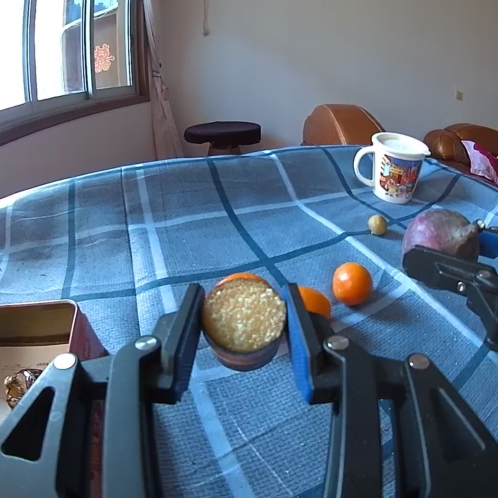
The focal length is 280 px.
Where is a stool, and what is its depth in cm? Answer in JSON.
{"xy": [223, 134], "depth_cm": 195.2}
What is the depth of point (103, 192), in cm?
34.0
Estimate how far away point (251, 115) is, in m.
2.37
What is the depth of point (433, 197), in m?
0.39
